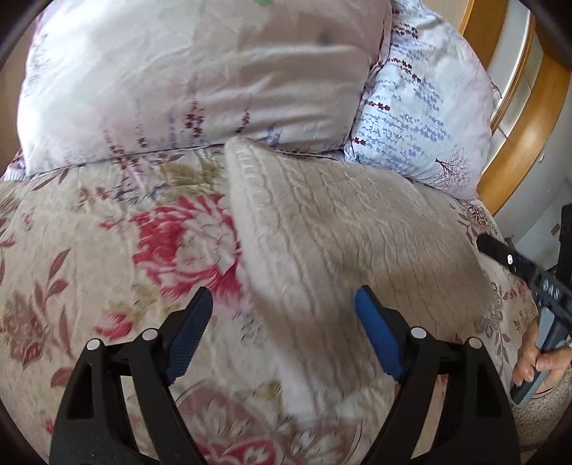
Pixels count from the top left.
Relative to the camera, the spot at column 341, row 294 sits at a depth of 12.2 cm.
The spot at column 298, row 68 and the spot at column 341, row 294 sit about 23.3 cm from each other.
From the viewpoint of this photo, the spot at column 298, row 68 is 19.5 cm away.
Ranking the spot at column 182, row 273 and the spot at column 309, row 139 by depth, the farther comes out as the spot at column 309, row 139.
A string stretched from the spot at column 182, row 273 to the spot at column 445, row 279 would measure 23.4 cm.
